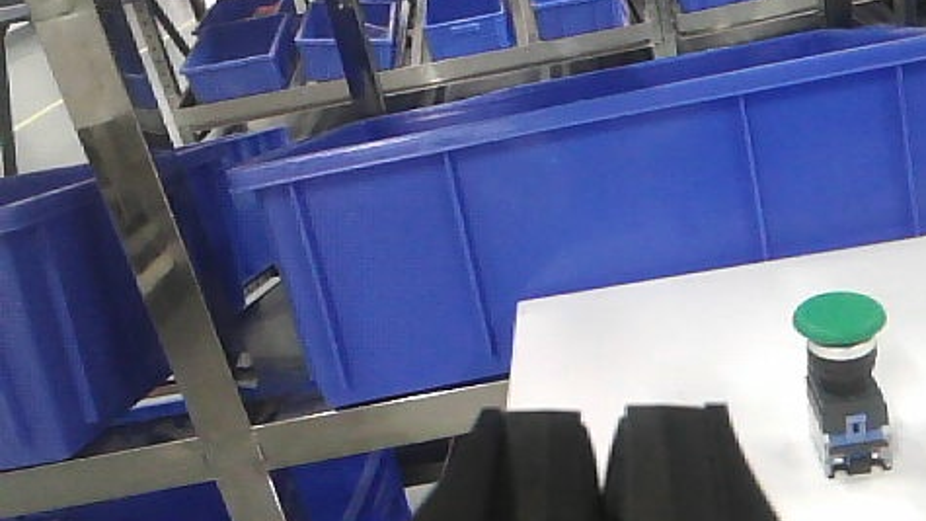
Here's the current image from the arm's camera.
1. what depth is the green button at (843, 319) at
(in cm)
40
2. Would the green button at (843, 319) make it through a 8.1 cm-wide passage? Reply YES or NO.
YES
